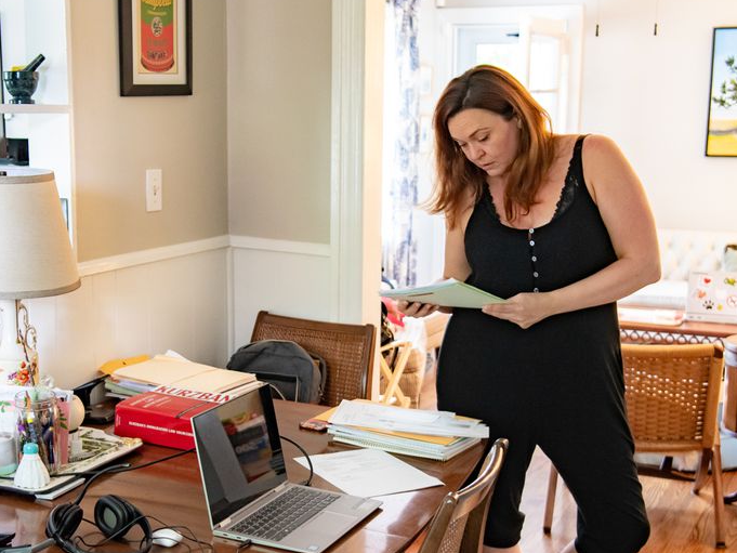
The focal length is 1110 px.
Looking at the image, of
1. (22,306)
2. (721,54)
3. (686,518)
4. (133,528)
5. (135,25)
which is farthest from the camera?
(721,54)

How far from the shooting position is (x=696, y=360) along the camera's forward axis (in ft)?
13.7

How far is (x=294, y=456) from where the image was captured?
2325 mm

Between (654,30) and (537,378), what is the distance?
19.4 ft

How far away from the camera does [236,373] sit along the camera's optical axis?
9.33ft

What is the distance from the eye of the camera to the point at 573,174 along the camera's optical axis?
2.55 meters

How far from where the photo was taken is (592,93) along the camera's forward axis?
814cm

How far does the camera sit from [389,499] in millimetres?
2100

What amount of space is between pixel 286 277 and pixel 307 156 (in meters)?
0.39

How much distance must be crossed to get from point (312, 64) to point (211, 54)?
318mm

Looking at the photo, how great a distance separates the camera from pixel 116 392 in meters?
2.77

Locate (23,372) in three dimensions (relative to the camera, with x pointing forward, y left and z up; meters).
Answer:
(2.24, 0.71, -0.20)

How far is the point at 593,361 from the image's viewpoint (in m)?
2.56

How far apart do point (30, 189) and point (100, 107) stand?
29.8 inches

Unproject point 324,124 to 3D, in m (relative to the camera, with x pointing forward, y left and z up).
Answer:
(3.38, 0.14, 0.46)

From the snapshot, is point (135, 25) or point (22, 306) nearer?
point (22, 306)

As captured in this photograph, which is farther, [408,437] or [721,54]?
[721,54]

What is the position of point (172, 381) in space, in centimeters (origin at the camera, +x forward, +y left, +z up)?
(276, 49, -26)

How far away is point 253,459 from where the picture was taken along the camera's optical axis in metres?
2.04

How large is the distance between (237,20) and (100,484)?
1782 mm

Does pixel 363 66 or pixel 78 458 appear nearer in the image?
pixel 78 458

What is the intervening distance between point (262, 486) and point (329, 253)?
145cm

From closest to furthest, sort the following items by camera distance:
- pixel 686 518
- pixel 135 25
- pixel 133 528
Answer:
pixel 133 528, pixel 135 25, pixel 686 518
